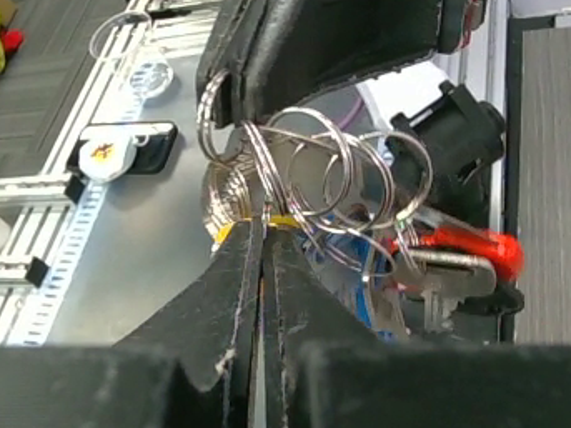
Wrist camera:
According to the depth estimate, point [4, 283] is 765 mm from the camera.
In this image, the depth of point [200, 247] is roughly 706 mm.
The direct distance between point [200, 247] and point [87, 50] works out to 2018 mm.
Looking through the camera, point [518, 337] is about 541 mm away.
